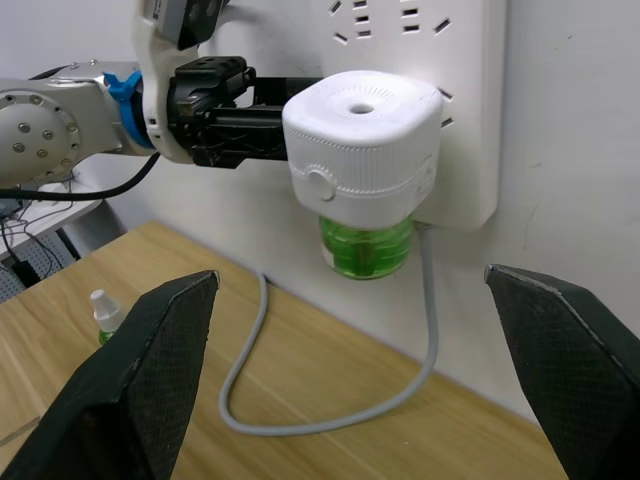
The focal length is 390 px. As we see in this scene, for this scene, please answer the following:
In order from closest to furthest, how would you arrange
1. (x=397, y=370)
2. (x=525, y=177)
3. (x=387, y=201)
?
(x=387, y=201)
(x=525, y=177)
(x=397, y=370)

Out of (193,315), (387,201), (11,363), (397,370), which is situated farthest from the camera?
(11,363)

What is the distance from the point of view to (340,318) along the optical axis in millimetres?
386

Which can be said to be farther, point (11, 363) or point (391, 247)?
point (11, 363)

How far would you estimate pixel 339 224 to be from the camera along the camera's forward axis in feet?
0.537

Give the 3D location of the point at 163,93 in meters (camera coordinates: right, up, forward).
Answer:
(-0.084, 0.080, 0.207)

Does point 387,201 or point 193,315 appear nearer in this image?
point 193,315

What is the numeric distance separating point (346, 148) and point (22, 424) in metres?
0.400

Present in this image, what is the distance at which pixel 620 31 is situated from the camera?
0.145 meters

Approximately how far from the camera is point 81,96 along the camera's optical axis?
0.726 ft

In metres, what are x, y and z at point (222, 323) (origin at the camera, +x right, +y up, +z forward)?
(-0.102, -0.083, 0.404)

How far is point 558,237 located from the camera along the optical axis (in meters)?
0.203

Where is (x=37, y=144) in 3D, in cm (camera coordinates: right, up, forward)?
(-15.9, 5.6, 21.6)

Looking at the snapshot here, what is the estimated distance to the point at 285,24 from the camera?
252 mm

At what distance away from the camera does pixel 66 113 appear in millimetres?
220

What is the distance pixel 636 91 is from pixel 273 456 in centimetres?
30.0

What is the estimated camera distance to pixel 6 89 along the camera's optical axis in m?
0.206

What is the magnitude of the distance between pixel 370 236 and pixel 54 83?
20.1cm

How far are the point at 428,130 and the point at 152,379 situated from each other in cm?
12.8

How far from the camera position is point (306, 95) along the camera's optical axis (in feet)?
0.525

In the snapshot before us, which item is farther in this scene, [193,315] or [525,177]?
[525,177]

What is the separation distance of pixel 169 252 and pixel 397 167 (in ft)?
1.522
